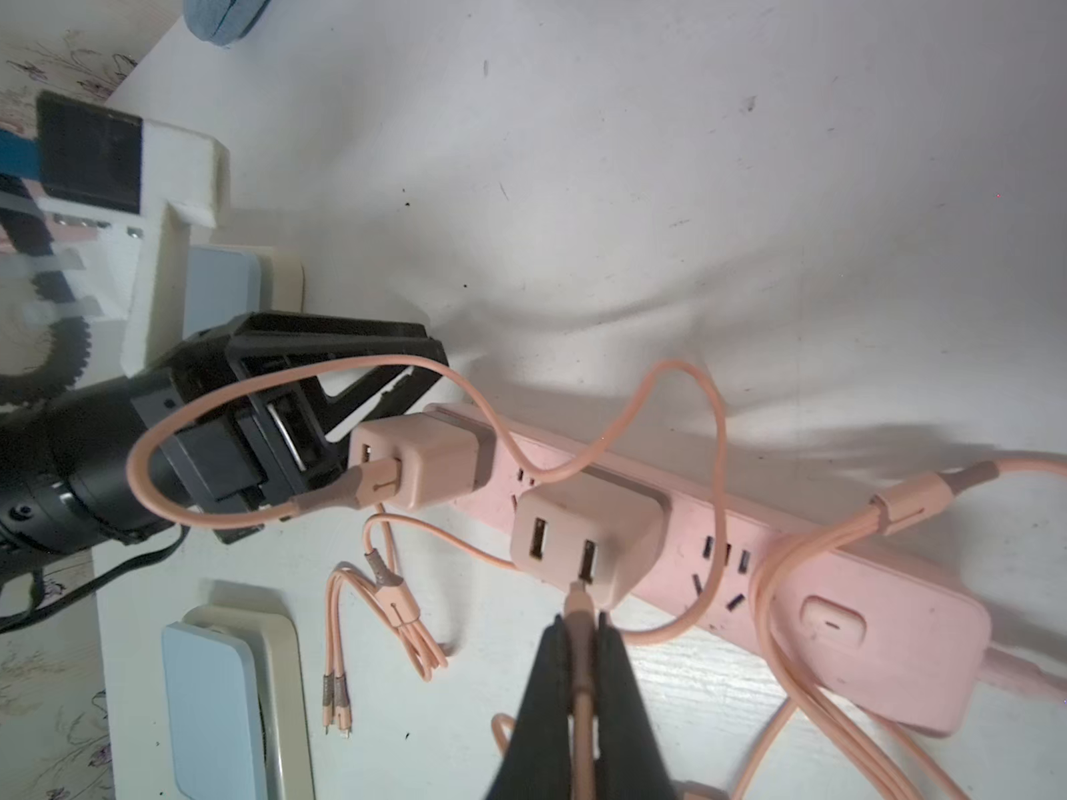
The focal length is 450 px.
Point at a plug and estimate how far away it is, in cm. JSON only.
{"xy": [587, 535], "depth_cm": 14.0}
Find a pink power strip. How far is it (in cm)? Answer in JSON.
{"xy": [881, 623], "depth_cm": 14.0}
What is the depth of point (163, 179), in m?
0.158
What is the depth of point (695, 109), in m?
0.188
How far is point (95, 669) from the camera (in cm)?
54.5
